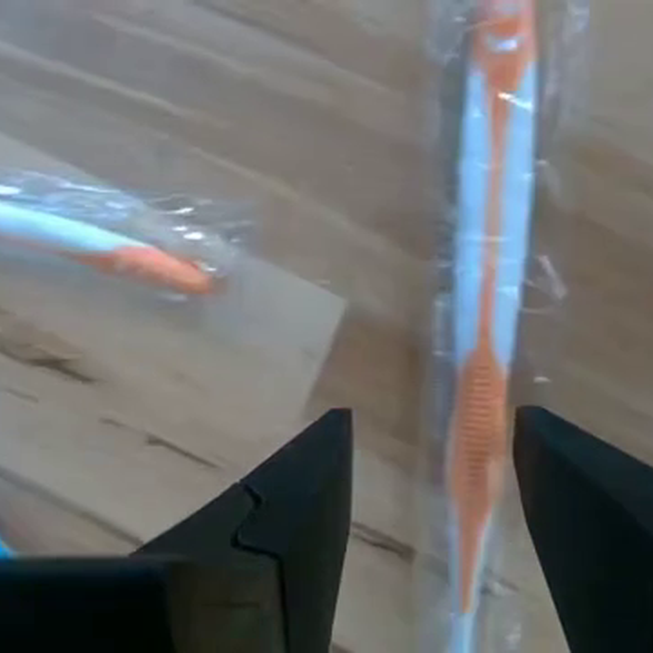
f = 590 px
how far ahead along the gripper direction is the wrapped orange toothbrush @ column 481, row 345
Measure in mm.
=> 17mm forward.
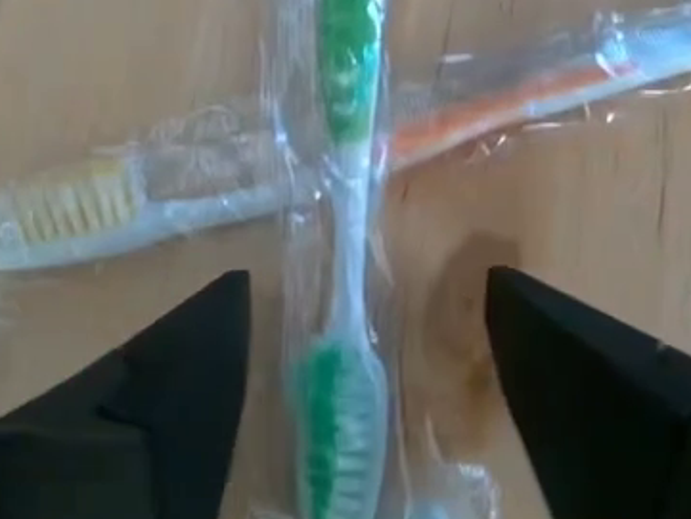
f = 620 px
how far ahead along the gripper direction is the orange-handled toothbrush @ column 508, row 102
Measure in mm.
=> 31mm forward.
